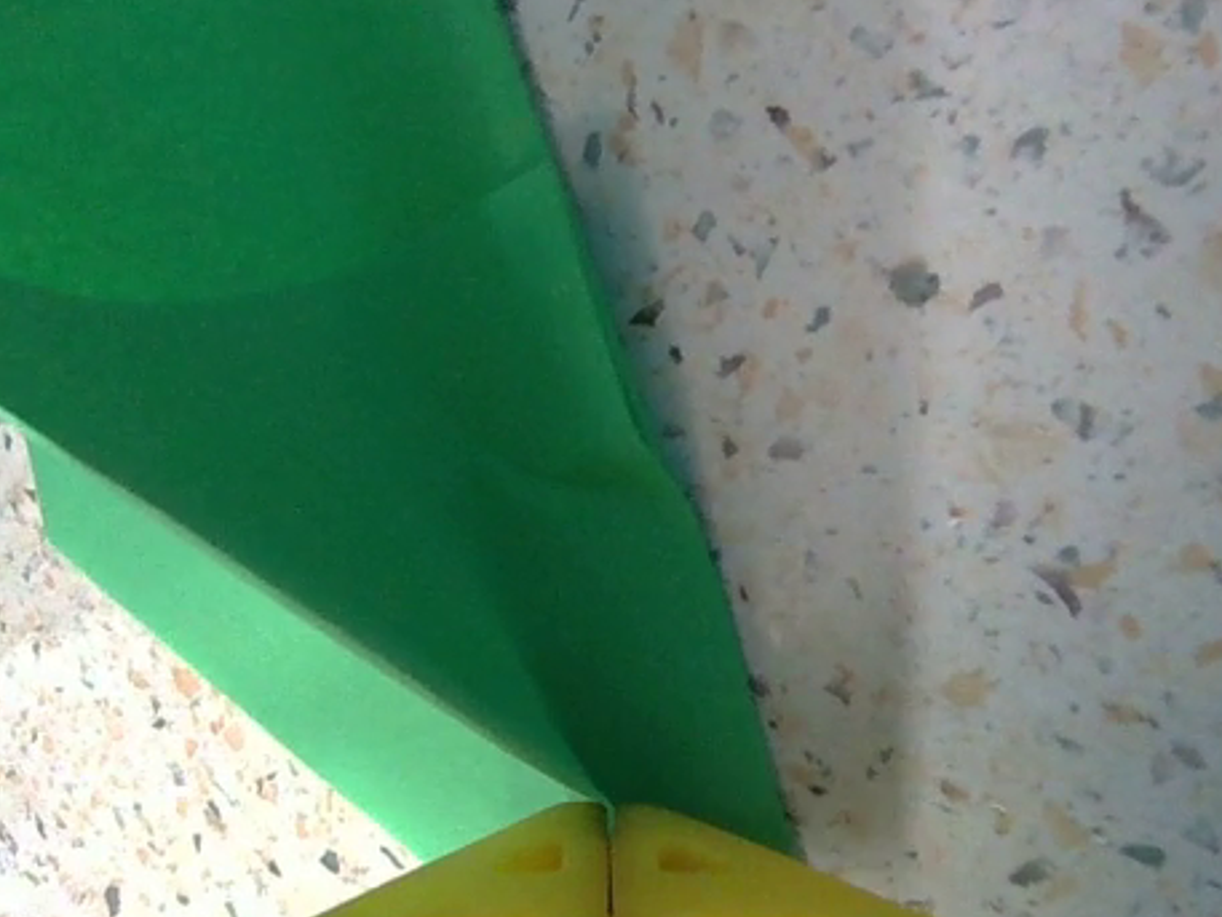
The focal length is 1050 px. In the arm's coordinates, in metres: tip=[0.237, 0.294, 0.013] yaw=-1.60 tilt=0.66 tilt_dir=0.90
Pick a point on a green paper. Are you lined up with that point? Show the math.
Green paper: pixel (145, 113)
Where the gripper would land if lowered straight down: (640, 839)
Error right in the image ≈ -0.048 m
Error up in the image ≈ 0.071 m
Image right, in the arm's axes = (cos(yaw), sin(yaw)) = (cos(-1.60), sin(-1.60)) = (-0.029, -1.000)
Image up, in the arm's axes = (-sin(yaw), cos(yaw)) = (1.000, -0.029)
Move = error right · image right + error up · image up = -0.048 · (-0.029, -1.000) + 0.071 · (1.000, -0.029) = (0.072, 0.046) m
Target = tip + move = (0.237, 0.294) + (0.072, 0.046) = (0.309, 0.340) m
Distance to move = √(0.072² + 0.046²) = 0.085 m
Lined up (within 0.02 m)? 0.085 ≥ 0.02, so no
